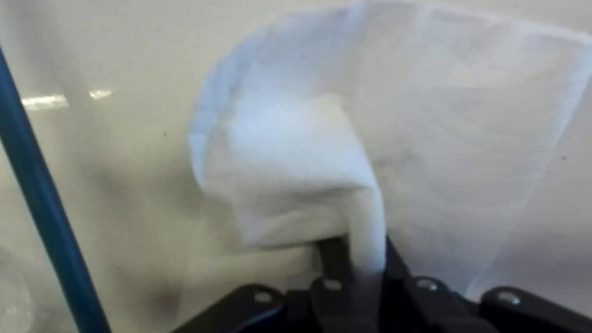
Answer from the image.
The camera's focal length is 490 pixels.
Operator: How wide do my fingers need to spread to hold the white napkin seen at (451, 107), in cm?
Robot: About 7.9 cm
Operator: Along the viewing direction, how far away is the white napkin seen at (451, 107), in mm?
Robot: About 153 mm
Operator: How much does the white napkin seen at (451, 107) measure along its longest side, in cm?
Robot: About 11.5 cm
